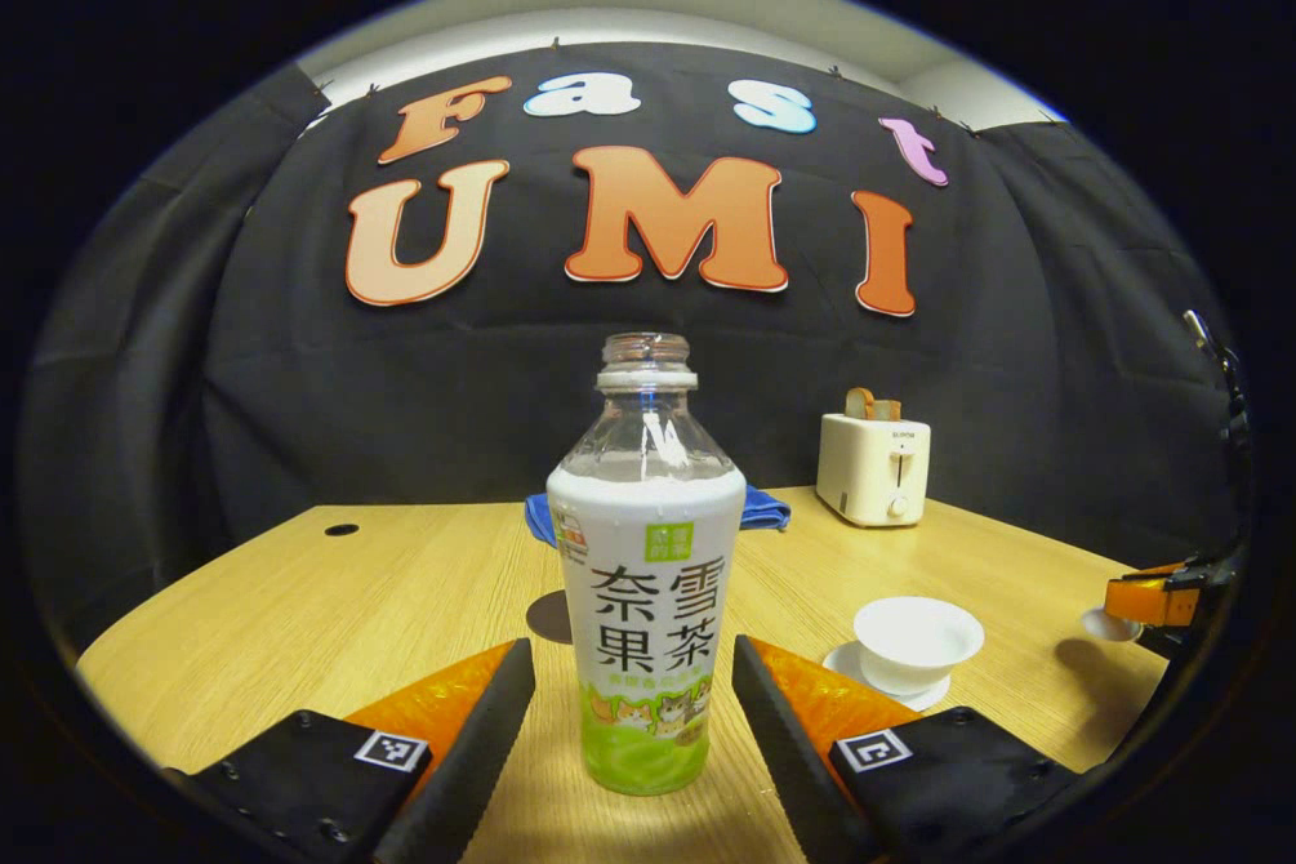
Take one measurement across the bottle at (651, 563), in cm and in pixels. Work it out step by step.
Real size ≈ 4.9 cm
Opposite edges: (564, 575), (732, 552)
Apparent size = √((732 − 564)² + (575 − 552)²) = 170 px
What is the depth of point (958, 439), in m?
0.699
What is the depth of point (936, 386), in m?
0.703
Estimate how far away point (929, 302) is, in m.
0.645
